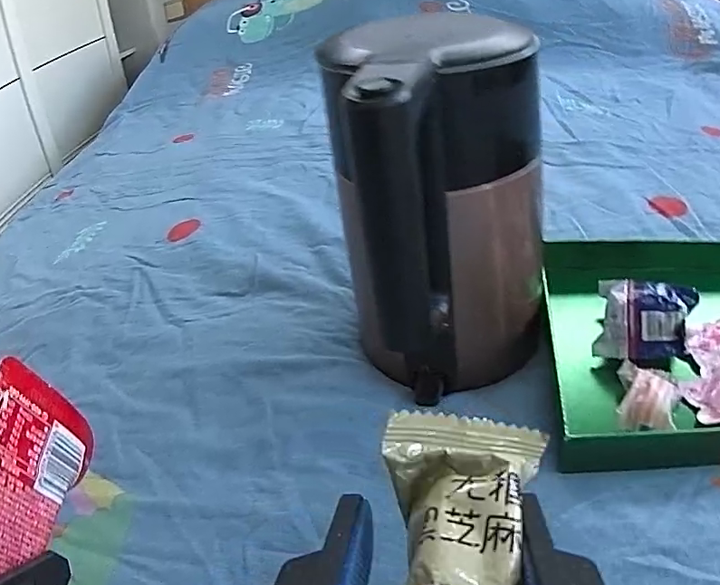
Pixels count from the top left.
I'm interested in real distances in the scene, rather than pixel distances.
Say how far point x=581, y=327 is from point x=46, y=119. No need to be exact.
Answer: My estimate is 158 cm.
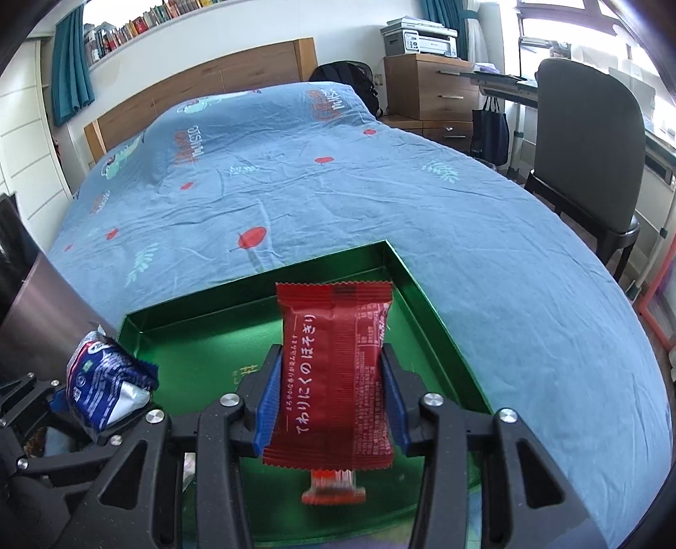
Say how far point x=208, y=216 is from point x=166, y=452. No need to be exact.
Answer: My estimate is 43 cm.
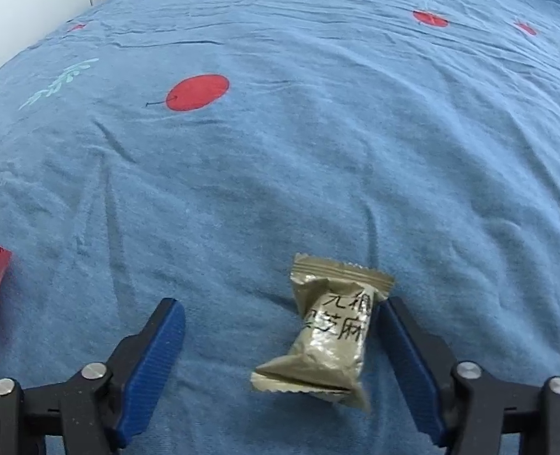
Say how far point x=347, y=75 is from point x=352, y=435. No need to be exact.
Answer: My estimate is 21 cm.
